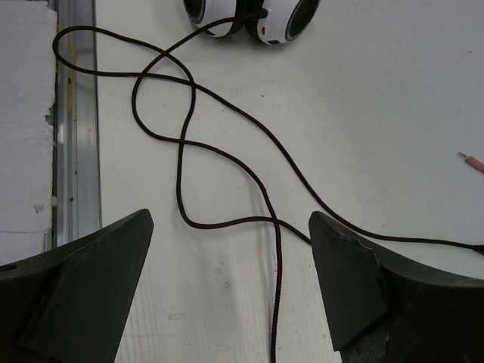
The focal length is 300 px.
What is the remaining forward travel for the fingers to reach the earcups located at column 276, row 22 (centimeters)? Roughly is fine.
27 centimeters
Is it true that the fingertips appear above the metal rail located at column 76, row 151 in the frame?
nope
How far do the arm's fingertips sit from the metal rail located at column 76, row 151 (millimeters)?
223 millimeters
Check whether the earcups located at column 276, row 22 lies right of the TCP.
yep
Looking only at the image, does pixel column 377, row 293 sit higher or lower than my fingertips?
lower
